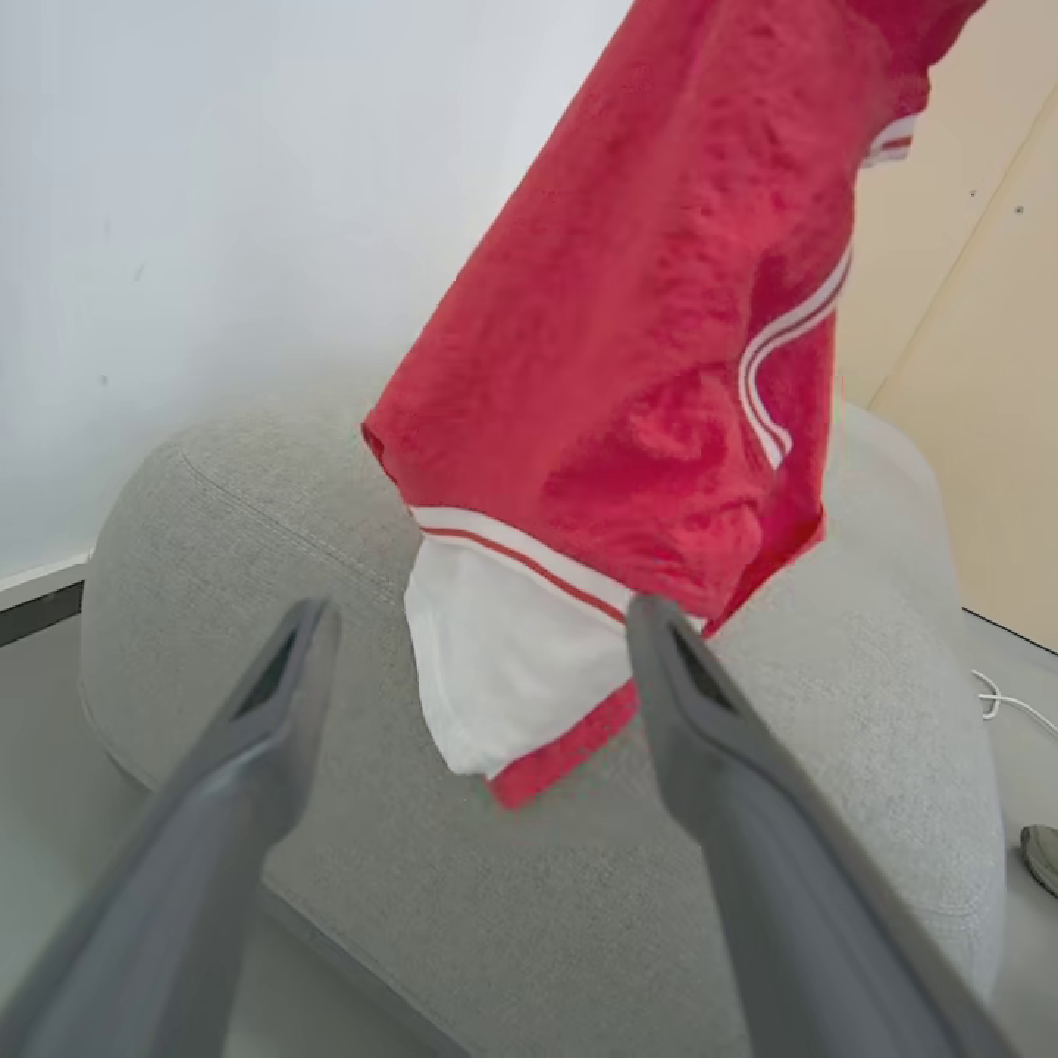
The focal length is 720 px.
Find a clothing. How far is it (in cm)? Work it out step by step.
Location: (600, 423)
Endpoints: (485, 235), (825, 455)
Size in the image = sqrt((825 - 485)**2 + (455 - 235)**2) = 405 px
True size ~ 15.2 cm
Distance from the camera = focal length * true size / size in the image = 720 * 15.2 / 405 = 27.0 cm
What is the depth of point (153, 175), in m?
0.566
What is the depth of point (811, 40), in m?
0.209
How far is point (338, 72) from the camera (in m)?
0.668
